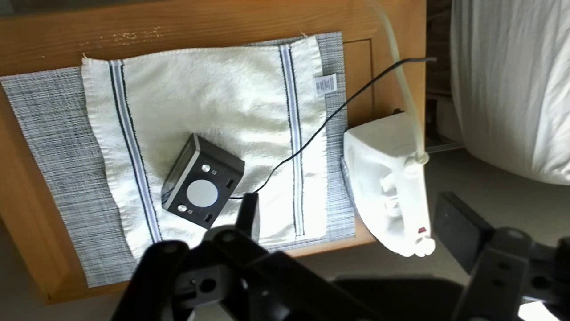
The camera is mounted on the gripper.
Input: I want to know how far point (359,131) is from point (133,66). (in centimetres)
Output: ~30.7 centimetres
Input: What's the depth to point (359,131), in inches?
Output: Maybe 17.7 inches.
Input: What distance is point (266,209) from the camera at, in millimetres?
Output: The camera is 519 millimetres from point (266,209).
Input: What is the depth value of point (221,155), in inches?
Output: Close to 17.1 inches.
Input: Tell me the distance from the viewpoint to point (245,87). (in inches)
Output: Looks like 17.5 inches.
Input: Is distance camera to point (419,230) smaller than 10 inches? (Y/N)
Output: N
